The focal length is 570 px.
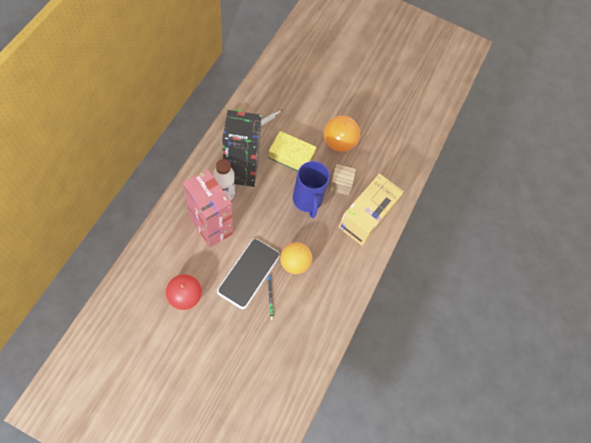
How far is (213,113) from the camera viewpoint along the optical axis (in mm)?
2090

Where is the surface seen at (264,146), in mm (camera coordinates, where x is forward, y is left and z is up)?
(1356, 73, 178)

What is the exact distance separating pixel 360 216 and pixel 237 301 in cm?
31.7

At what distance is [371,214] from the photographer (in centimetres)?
122.3

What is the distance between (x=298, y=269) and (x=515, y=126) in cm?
138.6

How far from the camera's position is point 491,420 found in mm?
1747

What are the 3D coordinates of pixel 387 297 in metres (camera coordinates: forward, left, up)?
(1.872, -0.302, -0.249)

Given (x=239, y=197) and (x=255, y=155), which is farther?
(x=239, y=197)

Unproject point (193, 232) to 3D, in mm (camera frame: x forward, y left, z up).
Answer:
(1252, 223, -25)

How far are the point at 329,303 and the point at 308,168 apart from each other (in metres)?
0.294

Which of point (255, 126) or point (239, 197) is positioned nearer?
point (255, 126)

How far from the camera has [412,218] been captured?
199.5 cm

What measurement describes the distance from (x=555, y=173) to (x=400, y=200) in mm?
1084

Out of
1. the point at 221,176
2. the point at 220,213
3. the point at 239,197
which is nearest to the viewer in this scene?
the point at 220,213

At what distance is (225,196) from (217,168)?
9.0 centimetres

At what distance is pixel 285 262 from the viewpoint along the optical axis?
1194 millimetres

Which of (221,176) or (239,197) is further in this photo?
(239,197)

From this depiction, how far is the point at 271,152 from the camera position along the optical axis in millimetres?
1313

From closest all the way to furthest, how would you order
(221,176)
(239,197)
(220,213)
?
1. (220,213)
2. (221,176)
3. (239,197)

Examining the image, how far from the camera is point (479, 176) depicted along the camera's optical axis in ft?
6.851

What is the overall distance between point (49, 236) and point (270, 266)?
0.776 metres

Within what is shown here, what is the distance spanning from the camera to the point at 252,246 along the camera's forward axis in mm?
1243

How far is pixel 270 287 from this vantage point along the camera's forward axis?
1212 mm
